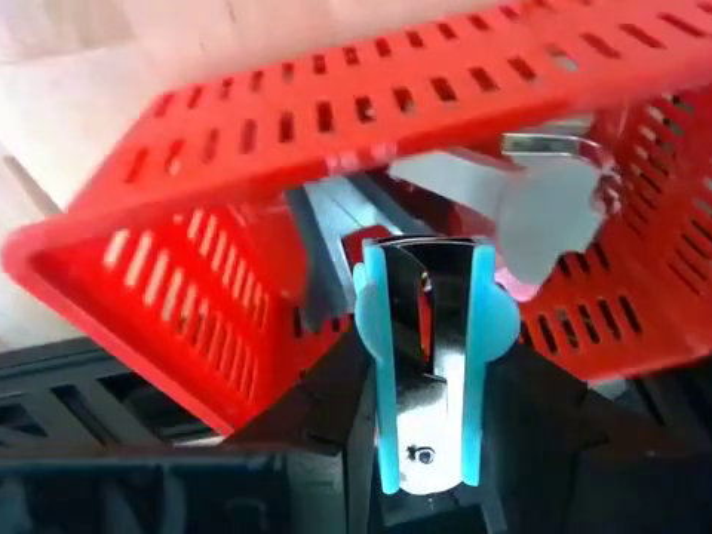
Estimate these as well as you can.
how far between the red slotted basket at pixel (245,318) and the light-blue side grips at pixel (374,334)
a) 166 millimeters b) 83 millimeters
b
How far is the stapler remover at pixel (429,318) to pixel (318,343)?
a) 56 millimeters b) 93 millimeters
b
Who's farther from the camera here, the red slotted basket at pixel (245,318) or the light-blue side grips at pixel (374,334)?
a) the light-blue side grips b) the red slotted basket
b
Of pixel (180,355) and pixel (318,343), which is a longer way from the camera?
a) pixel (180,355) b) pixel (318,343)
b
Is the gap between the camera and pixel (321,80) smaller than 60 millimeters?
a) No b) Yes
a
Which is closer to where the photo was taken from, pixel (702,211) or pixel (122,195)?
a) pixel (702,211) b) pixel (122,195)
b
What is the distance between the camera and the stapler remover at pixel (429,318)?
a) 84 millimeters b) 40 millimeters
a
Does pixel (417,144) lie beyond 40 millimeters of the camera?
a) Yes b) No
a
